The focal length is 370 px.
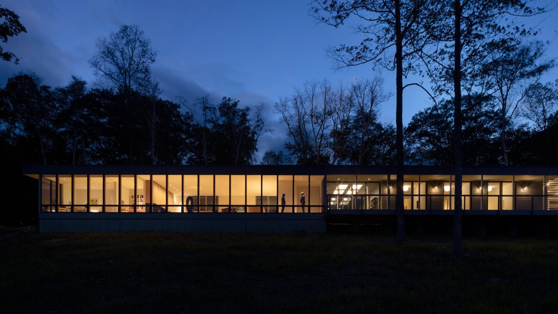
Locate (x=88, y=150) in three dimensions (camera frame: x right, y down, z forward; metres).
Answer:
(-18.97, -0.63, 37.00)

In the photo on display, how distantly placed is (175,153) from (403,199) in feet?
95.3

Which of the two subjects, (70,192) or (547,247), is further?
(70,192)

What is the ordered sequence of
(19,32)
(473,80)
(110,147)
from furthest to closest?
1. (110,147)
2. (19,32)
3. (473,80)

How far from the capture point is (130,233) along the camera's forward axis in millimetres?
18688

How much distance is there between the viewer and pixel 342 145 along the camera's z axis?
3497cm

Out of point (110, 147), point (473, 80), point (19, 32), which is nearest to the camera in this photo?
point (473, 80)

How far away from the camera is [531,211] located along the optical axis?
747 inches

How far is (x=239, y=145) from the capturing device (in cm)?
3834

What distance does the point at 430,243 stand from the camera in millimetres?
15539

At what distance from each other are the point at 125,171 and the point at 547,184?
23.0 meters

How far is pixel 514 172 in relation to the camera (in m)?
19.5

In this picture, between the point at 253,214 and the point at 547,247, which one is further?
the point at 253,214

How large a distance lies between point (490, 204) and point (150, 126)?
27635 mm

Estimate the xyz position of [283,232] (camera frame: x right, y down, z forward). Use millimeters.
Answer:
(221, 3996, 19750)

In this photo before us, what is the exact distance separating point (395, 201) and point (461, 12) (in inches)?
385

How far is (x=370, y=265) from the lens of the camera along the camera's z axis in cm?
1100

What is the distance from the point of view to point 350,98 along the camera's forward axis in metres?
33.5

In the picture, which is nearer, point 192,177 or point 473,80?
point 473,80

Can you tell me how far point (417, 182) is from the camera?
73.2ft

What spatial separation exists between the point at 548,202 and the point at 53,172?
25718 millimetres

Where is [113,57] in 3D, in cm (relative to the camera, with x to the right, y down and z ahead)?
(-1413, -851, 3170)

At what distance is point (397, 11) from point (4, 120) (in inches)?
1379
